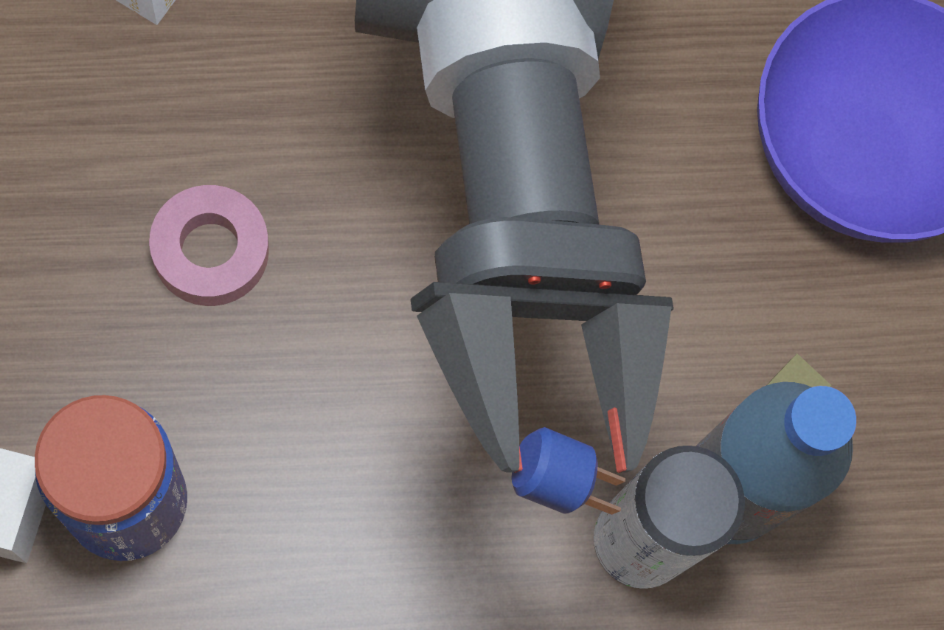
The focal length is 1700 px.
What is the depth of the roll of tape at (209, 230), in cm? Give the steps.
Real size ≈ 6.8 cm
Opposite edges: (209, 185), (209, 305)
Size in pixels = 305 - 185 = 120 px
Depth = focal length * real size / size in pixels = 1700 * 6.8 / 120 = 96.3 cm
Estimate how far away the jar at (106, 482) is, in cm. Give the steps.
Real size ≈ 6.5 cm
Opposite edges: (61, 522), (164, 431)
Size in pixels = sqrt((164 - 61)^2 + (522 - 431)^2) = 137 px
Depth = focal length * real size / size in pixels = 1700 * 6.5 / 137 = 80.7 cm
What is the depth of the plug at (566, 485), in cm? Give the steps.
Real size ≈ 2.8 cm
Opposite edges: (556, 511), (584, 443)
Size in pixels = sqrt((584 - 556)^2 + (511 - 443)^2) = 74 px
Depth = focal length * real size / size in pixels = 1700 * 2.8 / 74 = 64.3 cm
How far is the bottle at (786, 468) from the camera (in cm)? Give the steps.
Real size ≈ 6.0 cm
Opposite edges: (745, 399), (809, 507)
Size in pixels = sqrt((809 - 745)^2 + (507 - 399)^2) = 126 px
Depth = focal length * real size / size in pixels = 1700 * 6.0 / 126 = 81.0 cm
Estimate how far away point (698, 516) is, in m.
0.80
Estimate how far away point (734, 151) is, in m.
1.00
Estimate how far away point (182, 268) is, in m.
0.94
